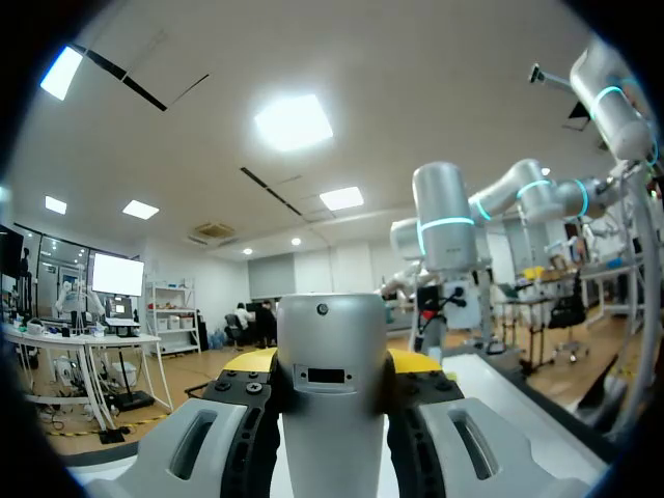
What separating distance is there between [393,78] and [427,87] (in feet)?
1.150

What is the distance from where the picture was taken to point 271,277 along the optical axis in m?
5.468

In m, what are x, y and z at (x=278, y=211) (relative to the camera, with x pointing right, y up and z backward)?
(-1.014, 0.785, -3.676)

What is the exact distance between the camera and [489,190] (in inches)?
22.30

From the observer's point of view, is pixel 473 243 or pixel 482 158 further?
pixel 482 158

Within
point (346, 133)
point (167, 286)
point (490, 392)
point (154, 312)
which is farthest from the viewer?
point (167, 286)

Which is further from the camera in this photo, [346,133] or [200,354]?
[200,354]

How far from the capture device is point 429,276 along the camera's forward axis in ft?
5.060

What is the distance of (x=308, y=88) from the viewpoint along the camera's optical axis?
1456mm

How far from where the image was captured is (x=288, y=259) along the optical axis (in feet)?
17.947

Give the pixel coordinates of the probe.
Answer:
(332, 385)

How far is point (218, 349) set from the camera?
169.40 inches

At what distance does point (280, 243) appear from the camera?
4.966m

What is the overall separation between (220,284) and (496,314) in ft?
20.947

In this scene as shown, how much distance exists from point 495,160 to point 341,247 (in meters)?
3.802

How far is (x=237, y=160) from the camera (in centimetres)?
221.4

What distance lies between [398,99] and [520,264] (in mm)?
4533

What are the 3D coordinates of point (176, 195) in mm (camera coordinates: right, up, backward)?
(-2379, 904, -2545)
